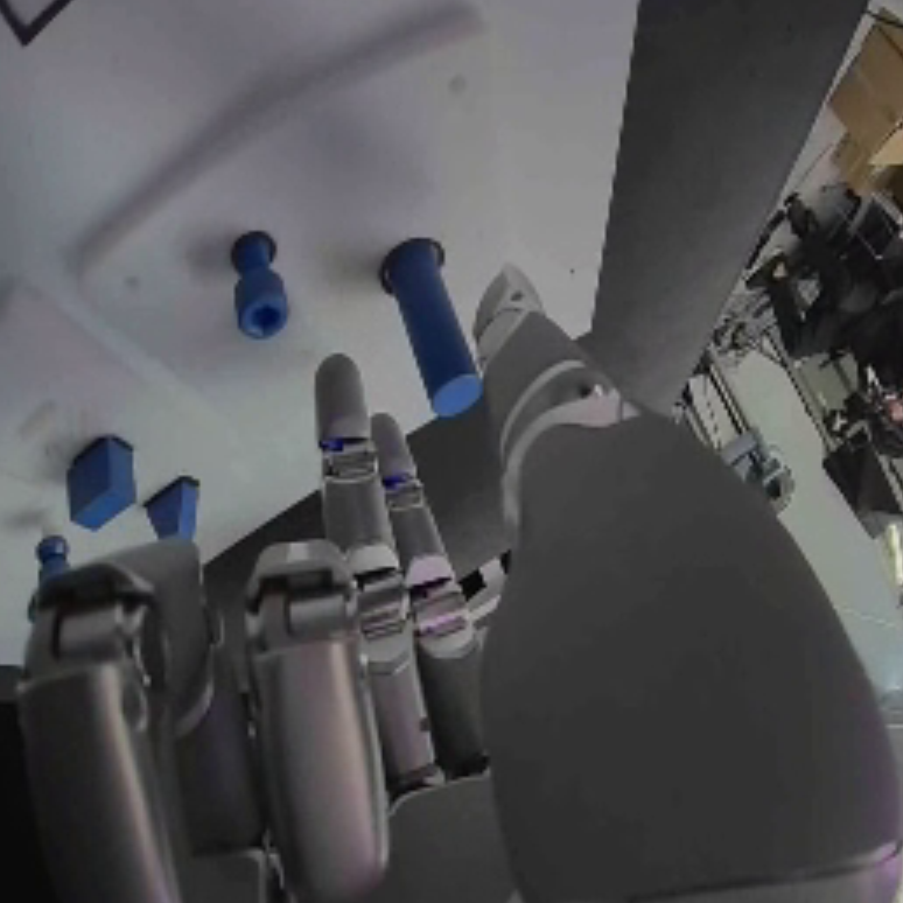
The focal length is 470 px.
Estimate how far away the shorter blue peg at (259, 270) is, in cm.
10.4
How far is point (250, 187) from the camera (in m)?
0.093
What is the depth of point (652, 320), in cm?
29.1
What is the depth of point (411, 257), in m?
0.132
